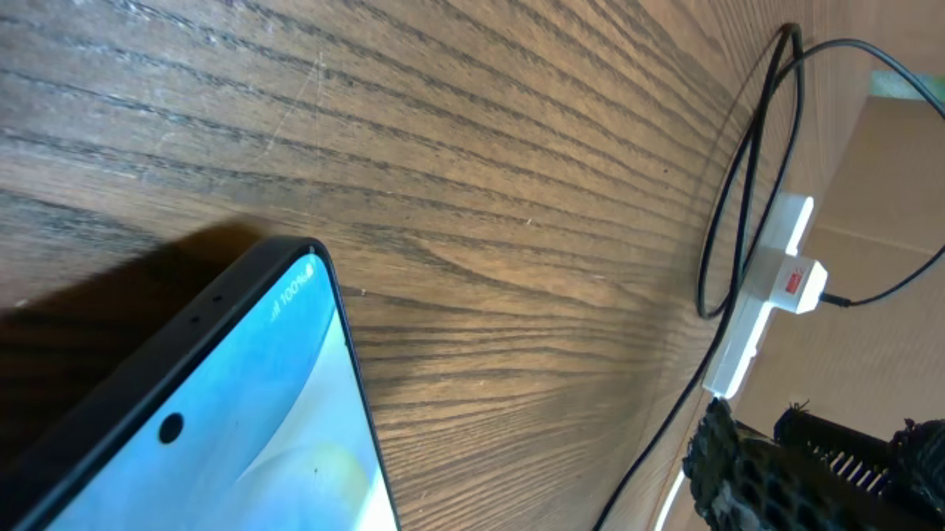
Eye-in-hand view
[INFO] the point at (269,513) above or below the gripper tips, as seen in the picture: below
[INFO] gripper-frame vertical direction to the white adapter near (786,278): down
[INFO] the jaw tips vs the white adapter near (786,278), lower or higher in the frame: lower
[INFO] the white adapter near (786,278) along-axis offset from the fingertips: 308 mm
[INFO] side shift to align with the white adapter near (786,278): 279 mm right
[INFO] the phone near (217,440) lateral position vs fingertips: 37 mm left
